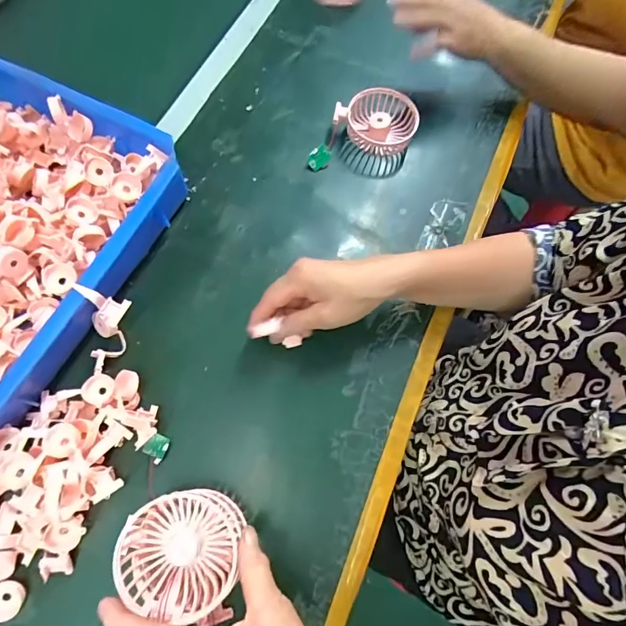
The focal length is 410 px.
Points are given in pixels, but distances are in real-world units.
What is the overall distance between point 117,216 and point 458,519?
418mm

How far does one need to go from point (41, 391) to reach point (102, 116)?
0.981 feet

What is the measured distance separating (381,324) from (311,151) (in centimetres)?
24.0

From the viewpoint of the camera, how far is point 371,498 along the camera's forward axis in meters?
0.405

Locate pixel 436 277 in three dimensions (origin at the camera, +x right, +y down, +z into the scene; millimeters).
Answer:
(118, -34, 391)

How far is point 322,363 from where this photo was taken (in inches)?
17.88

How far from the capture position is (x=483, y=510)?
29.6cm

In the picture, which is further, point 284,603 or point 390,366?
point 390,366

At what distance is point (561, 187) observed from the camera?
816 mm

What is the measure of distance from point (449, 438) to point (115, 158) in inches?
18.21

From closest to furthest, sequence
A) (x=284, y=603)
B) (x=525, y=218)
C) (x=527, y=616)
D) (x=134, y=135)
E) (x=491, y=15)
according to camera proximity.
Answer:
(x=527, y=616)
(x=284, y=603)
(x=134, y=135)
(x=491, y=15)
(x=525, y=218)

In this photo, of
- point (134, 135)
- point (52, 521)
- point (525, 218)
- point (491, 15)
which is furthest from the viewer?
point (525, 218)

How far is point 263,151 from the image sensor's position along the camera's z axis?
1.712ft

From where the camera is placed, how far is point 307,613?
1.177ft

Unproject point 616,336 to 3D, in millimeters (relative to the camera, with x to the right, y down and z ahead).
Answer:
(190, 15, 257)

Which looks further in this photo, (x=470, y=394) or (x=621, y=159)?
(x=621, y=159)

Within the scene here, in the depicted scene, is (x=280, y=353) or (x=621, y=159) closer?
(x=280, y=353)

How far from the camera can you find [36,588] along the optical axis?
35.8 centimetres

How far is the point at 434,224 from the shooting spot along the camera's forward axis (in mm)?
499

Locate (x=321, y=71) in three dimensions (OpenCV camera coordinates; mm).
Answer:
(12, -341, 579)

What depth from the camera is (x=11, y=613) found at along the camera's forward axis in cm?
34.1

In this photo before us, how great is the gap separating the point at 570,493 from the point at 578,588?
4.8cm

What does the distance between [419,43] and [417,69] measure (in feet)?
0.113
